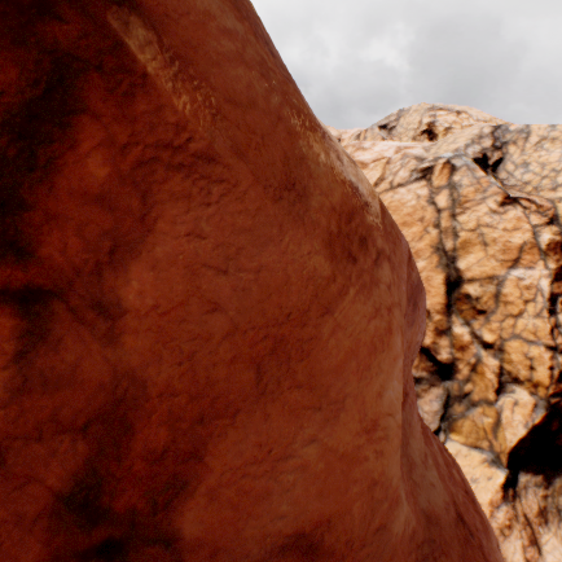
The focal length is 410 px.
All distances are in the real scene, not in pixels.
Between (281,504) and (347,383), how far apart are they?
92 centimetres

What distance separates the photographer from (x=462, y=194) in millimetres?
21455

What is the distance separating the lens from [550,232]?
785 inches

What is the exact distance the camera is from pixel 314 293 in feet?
9.42

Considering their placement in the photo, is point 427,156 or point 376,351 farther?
point 427,156

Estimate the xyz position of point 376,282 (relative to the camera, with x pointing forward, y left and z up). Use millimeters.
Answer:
(3460, -785, 3)

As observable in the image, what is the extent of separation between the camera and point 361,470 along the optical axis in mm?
3413

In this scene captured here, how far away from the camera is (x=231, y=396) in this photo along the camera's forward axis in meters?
2.68

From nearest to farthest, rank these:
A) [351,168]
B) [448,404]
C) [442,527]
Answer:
[351,168]
[442,527]
[448,404]

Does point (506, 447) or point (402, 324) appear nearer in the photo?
point (402, 324)

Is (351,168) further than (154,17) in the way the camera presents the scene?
Yes

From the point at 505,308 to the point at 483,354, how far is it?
7.88 ft

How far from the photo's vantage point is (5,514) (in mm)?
2151

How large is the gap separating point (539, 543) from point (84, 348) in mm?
22317

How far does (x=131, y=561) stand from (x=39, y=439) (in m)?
0.95

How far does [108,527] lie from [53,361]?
106 cm

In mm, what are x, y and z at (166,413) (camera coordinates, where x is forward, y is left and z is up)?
(2497, 663, -748)

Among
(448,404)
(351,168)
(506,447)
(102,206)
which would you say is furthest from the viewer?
(448,404)

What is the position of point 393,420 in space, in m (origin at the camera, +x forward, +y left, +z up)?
(3.69, -0.95, -1.15)

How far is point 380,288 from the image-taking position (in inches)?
138

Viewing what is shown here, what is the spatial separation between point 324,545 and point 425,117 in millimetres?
73409

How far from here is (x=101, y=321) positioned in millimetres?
2165

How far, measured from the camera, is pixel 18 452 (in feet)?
7.02
